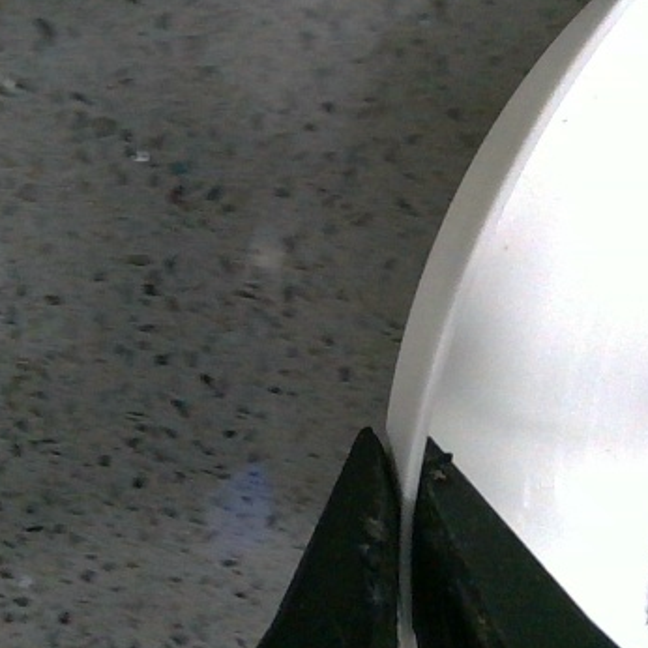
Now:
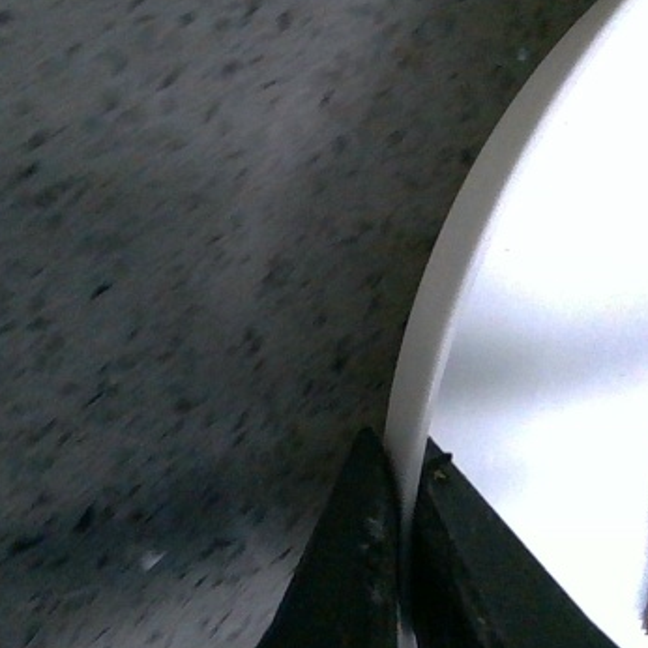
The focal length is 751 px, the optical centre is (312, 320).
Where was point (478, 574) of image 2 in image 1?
on the gripper
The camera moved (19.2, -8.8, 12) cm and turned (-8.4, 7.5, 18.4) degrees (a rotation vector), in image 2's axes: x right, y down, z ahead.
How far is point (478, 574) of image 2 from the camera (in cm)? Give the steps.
Match in image 1: it moves with the camera, so can't triangulate
Depth ≈ 7.3 cm
